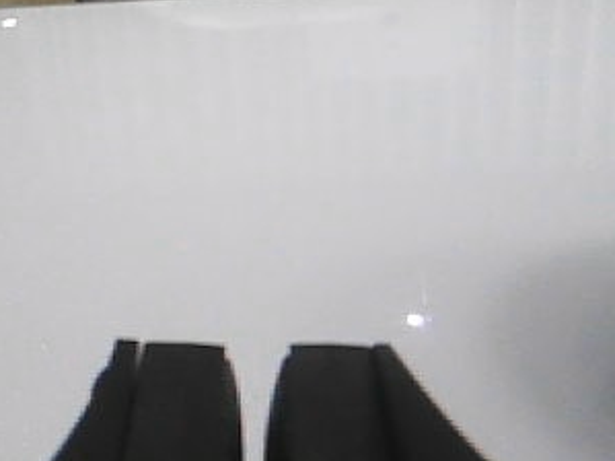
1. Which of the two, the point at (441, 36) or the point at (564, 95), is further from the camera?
The point at (441, 36)
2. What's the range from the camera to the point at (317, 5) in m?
0.82 m
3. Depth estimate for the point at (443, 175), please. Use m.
0.55 m
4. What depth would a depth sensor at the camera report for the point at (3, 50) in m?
0.75 m
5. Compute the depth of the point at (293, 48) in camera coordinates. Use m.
0.73 m
